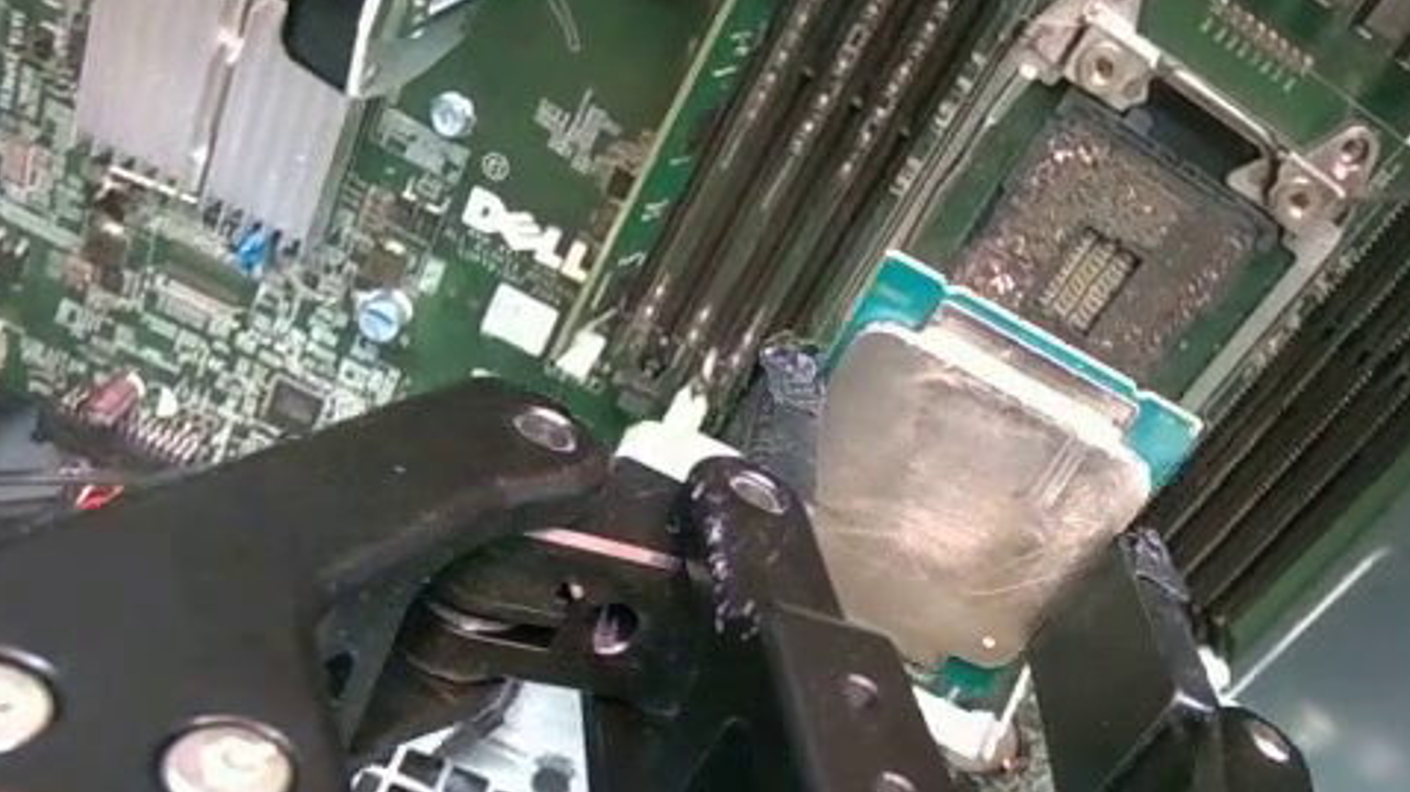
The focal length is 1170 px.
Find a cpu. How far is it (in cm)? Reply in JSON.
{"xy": [972, 499], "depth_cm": 14.5}
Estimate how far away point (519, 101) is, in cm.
21.7
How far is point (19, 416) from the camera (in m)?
0.256
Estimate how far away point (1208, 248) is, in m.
0.228
